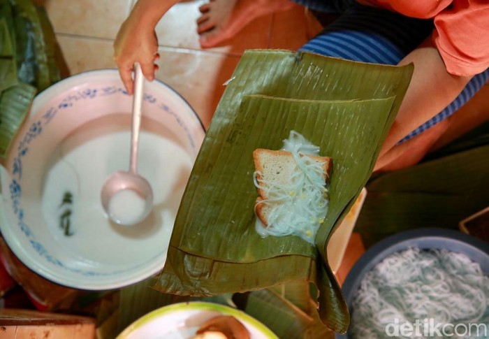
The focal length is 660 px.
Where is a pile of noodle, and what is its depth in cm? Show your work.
Pixel: (295, 195)
Edges: (288, 234), (305, 139)
Size in pixels = sqrt((305 - 288)**2 + (234 - 139)**2) = 97 px
Real size ~ 12.7 cm
Distance from the camera = focal length * real size / size in pixels = 660 * 12.7 / 97 = 86.4 cm
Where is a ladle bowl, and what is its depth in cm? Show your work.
Pixel: (129, 199)
Edges: (115, 172), (137, 223)
Size in pixels = sqrt((137 - 115)**2 + (223 - 172)**2) = 56 px
Real size ~ 9.8 cm
Distance from the camera = focal length * real size / size in pixels = 660 * 9.8 / 56 = 115.5 cm
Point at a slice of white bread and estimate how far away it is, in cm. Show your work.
Pixel: (279, 173)
Edges: (258, 189), (328, 156)
Size in pixels = sqrt((328 - 258)**2 + (189 - 156)**2) = 77 px
Real size ~ 10.3 cm
Distance from the camera = focal length * real size / size in pixels = 660 * 10.3 / 77 = 88.3 cm
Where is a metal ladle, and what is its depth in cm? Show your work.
Pixel: (130, 176)
Edges: (126, 225), (140, 66)
Size in pixels = sqrt((140 - 126)**2 + (225 - 66)**2) = 160 px
Real size ~ 28.1 cm
Distance from the camera = focal length * real size / size in pixels = 660 * 28.1 / 160 = 115.9 cm
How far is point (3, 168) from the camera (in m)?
1.088
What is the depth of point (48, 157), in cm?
121.2
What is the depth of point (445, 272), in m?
1.119
